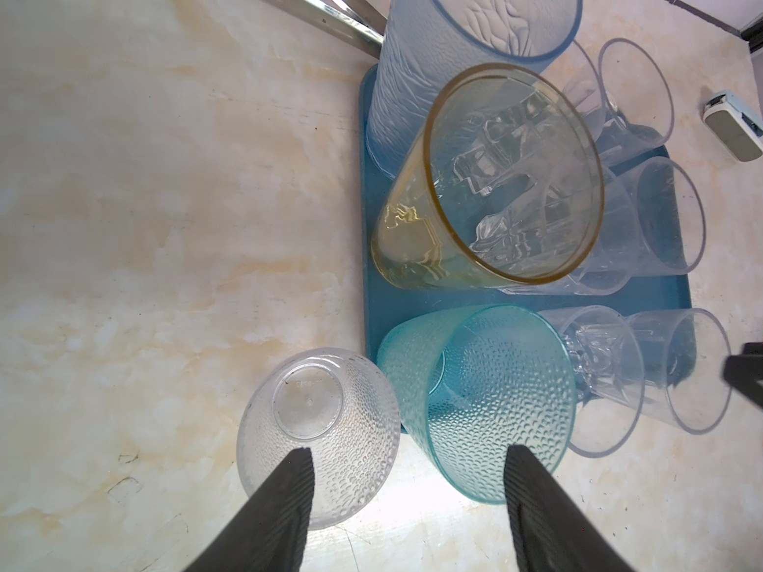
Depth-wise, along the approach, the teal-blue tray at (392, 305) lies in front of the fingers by 0.150 metres.
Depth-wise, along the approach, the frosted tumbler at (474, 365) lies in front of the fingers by 0.110 metres.
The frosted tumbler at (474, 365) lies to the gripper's right.
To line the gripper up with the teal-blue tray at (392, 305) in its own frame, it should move 0.009 metres left and 0.037 metres down.
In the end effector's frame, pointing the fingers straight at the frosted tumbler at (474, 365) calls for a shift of 0.046 metres right and 0.056 metres down.
